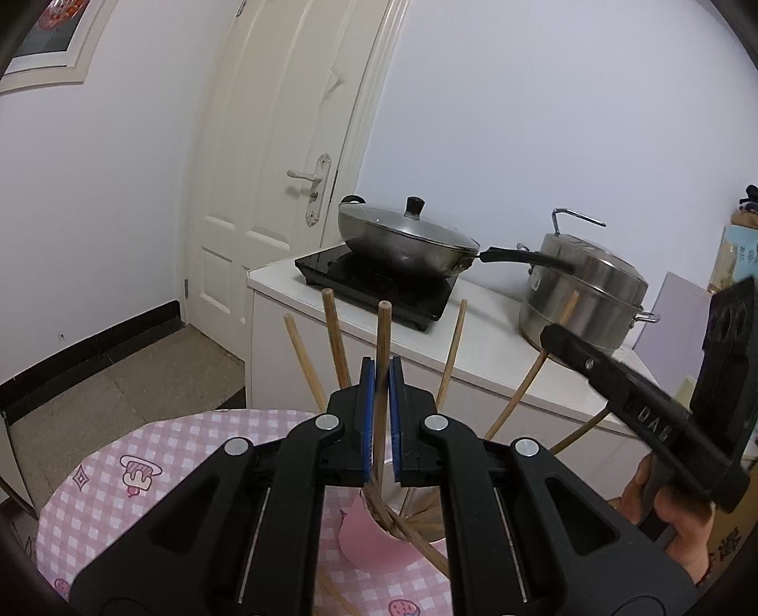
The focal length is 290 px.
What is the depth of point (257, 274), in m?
0.53
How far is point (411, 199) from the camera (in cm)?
60.9
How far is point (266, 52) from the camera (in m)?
0.84
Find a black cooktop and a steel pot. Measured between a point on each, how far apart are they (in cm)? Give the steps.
Black cooktop: at (419, 300), depth ≈ 51.2 cm
Steel pot: at (611, 289), depth ≈ 41.1 cm
Difference across the image ≈ 35.1 cm
Depth difference = 51.2 − 41.1 = 10.1 cm
Total distance = √(difference across the image² + depth difference²) = √(35.1² + 10.1²) = 36.5 cm
